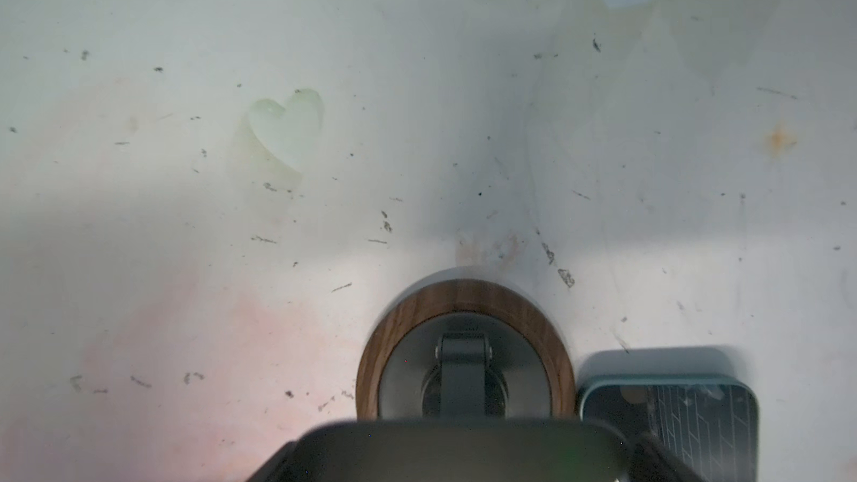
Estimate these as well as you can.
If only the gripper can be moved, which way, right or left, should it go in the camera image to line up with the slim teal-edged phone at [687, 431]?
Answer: right
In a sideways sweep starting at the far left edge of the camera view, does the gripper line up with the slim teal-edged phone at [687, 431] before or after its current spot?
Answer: after
